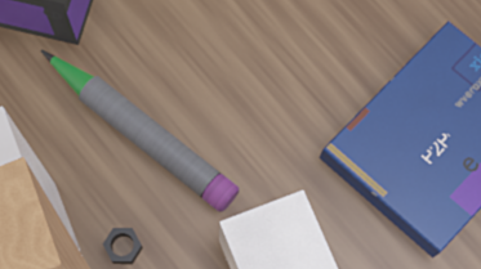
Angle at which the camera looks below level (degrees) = 71
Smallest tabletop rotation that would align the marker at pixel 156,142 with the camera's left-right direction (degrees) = 39
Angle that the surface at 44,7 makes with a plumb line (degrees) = 0
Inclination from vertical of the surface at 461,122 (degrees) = 90
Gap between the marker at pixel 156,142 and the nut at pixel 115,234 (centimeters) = 3.2
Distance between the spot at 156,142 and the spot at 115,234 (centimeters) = 4.8
